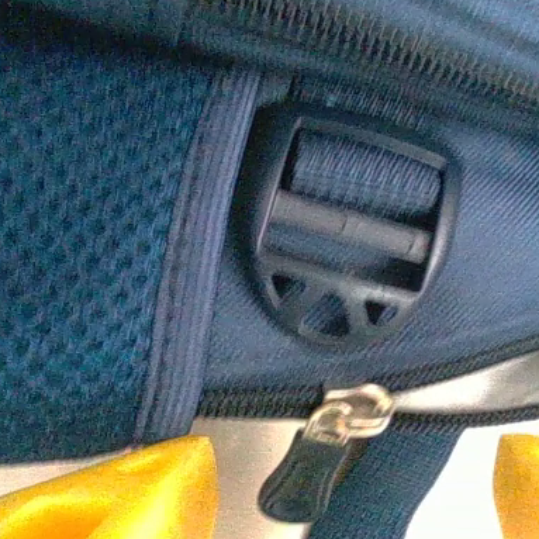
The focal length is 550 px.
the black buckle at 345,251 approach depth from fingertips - 0.019 m
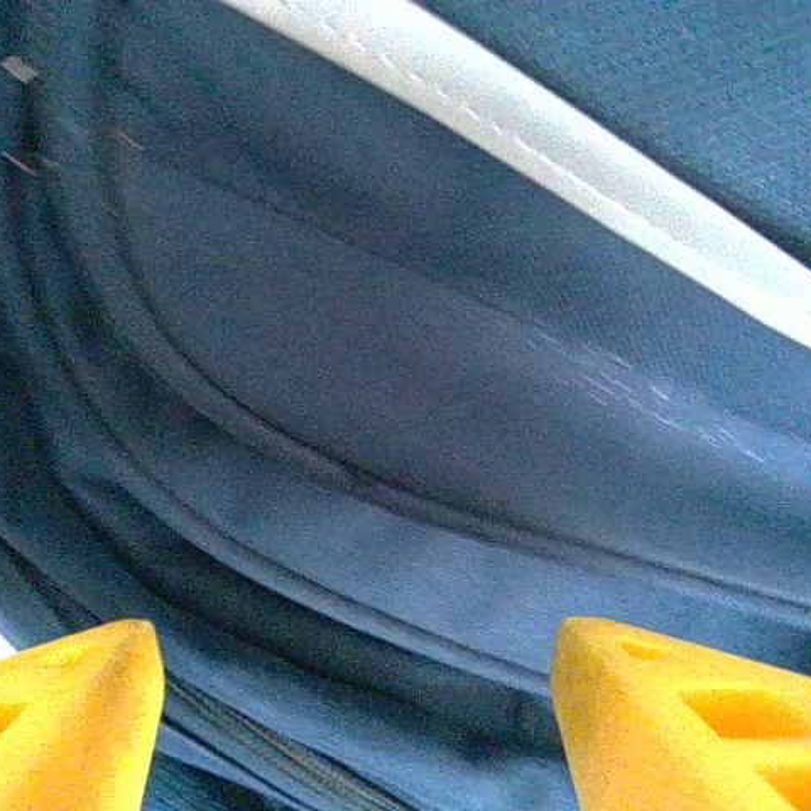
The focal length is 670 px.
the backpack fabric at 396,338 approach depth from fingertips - 0.038 m
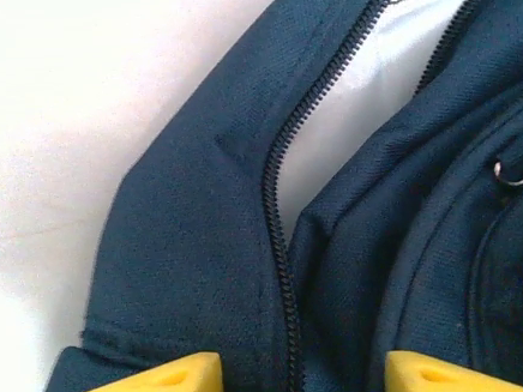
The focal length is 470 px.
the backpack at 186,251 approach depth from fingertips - 0.023 m
